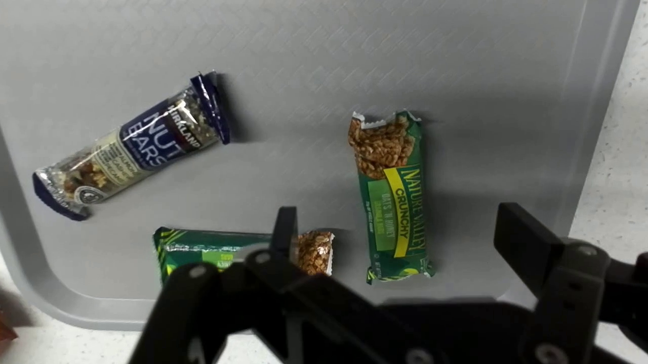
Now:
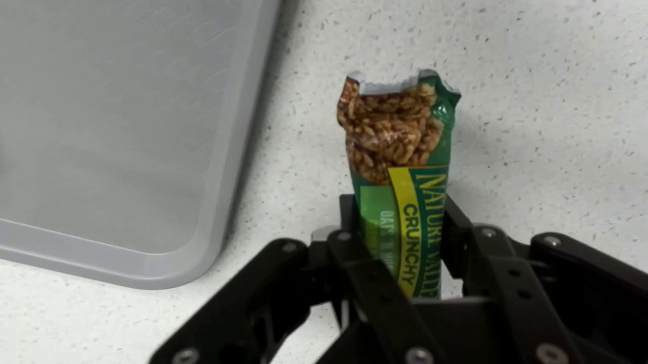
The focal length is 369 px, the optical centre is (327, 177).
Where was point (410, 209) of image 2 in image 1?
moved
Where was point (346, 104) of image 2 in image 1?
moved
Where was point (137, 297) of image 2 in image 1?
hidden
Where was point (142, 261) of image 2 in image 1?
hidden
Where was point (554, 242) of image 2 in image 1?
on the gripper
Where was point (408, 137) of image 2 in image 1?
moved
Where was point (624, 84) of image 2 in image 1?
out of view
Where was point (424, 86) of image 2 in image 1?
moved
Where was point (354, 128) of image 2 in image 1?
moved
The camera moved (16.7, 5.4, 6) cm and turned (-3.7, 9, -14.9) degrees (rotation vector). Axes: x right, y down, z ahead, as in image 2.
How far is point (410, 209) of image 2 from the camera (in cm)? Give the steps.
Match in image 1: it moved, so can't triangulate
Estimated depth ≈ 14.1 cm
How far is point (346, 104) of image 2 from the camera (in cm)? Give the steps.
Match in image 1: it moved, so can't triangulate
Estimated depth ≈ 13.9 cm
